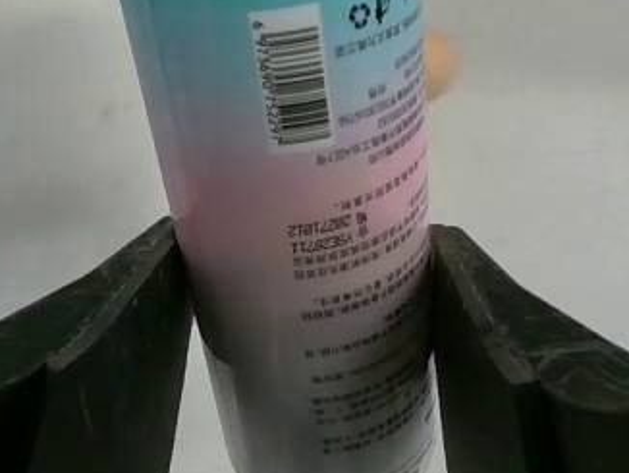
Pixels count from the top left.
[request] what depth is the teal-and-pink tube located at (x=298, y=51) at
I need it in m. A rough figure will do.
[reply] 0.10 meters
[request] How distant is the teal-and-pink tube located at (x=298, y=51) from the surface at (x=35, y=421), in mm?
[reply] 53 millimeters
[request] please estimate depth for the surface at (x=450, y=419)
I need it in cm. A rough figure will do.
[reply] 11 centimeters
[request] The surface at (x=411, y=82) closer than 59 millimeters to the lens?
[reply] no
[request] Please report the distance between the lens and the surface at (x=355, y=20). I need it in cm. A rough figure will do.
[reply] 10 centimeters
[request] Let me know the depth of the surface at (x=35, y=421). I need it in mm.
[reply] 71 millimeters
